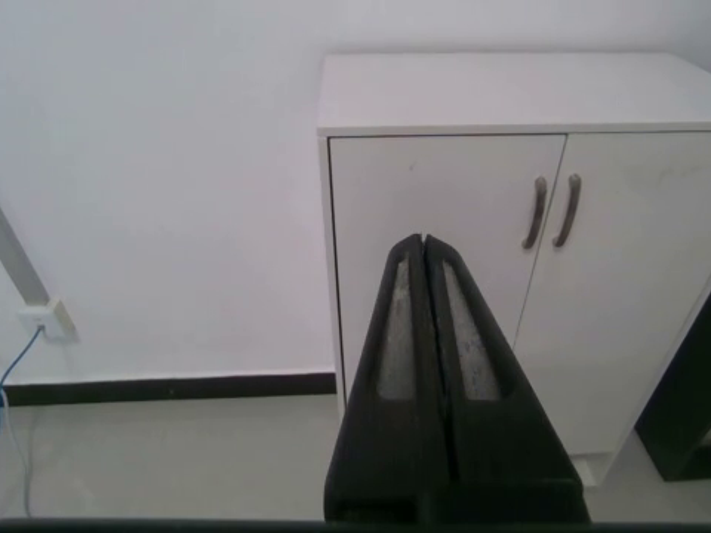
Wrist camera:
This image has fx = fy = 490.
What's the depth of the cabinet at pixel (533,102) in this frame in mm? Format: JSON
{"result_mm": 430}
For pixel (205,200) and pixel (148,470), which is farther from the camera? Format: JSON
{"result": "pixel (148,470)"}
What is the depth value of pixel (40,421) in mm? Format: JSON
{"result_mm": 930}
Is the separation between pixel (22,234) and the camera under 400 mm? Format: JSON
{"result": false}
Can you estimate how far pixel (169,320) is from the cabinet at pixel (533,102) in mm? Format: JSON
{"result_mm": 663}
